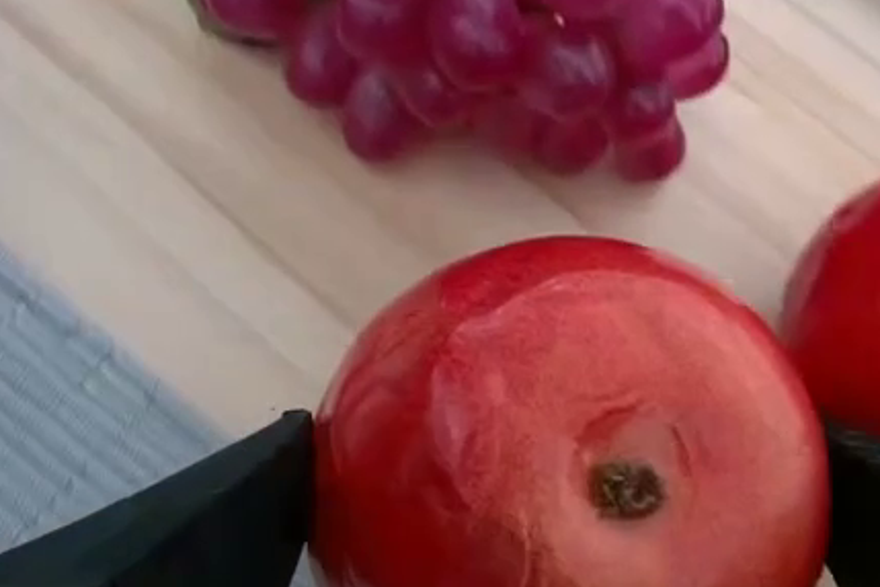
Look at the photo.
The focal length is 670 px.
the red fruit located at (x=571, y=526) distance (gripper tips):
3 cm
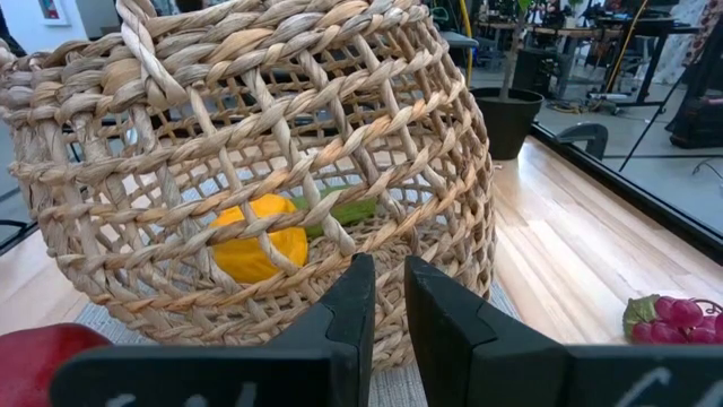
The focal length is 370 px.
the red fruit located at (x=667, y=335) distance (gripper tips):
25 cm
